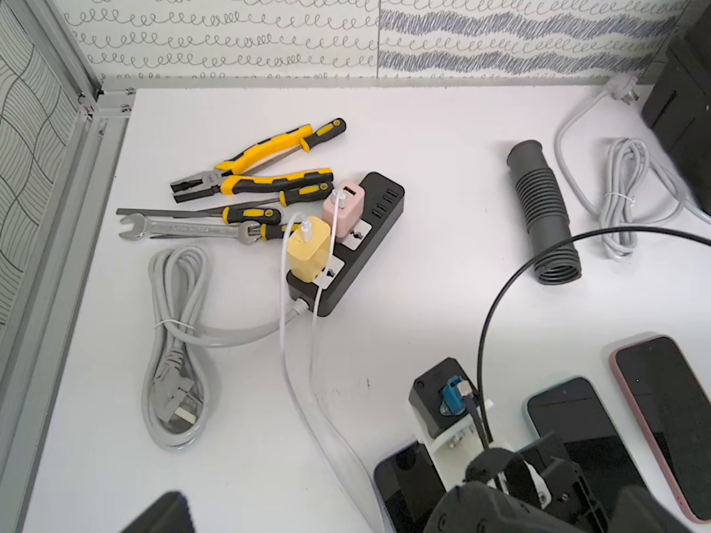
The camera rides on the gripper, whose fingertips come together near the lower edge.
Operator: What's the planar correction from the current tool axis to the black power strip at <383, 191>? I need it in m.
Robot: Left: 0.023m, down: 0.071m
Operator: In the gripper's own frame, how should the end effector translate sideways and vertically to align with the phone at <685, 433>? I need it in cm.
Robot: Right: 25.9cm, down: 23.1cm
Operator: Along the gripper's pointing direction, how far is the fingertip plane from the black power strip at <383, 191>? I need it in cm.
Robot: Around 40.9cm
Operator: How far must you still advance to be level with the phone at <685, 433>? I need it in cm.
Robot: Around 23.8cm
